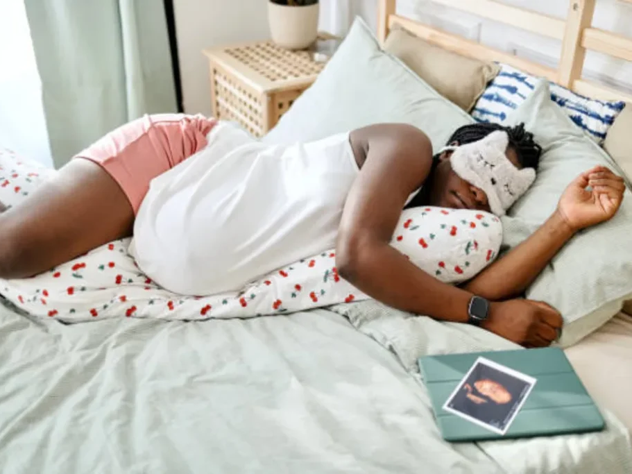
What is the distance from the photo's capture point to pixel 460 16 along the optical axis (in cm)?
215

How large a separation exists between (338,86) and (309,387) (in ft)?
3.25

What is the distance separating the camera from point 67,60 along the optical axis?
244 cm

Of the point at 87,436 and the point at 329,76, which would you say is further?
the point at 329,76

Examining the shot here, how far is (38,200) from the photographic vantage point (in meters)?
1.41

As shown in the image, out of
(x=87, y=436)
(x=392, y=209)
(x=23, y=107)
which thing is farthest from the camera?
(x=23, y=107)

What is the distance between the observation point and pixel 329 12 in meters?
2.82

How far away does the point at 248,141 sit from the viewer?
1.66m

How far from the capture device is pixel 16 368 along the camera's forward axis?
123 centimetres

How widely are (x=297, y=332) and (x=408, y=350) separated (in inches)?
9.0

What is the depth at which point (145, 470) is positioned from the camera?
40.1 inches

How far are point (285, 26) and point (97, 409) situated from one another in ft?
5.71

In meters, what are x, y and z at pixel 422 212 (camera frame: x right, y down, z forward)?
(0.22, -0.05, 1.42)

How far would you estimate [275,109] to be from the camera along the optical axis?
2.31 m

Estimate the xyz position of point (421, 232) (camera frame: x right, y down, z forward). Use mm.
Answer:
(211, -10, 1370)

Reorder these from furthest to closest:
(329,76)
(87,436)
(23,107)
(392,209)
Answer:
(23,107), (329,76), (392,209), (87,436)

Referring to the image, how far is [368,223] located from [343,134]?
1.03ft

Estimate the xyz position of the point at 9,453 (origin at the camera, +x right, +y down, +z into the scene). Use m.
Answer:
(-0.47, 0.33, 1.06)

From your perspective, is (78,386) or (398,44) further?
(398,44)

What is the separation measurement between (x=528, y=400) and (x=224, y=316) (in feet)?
2.04

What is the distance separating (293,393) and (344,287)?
31 centimetres

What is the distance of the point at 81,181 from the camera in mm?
1445

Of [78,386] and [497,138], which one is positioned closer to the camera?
[78,386]
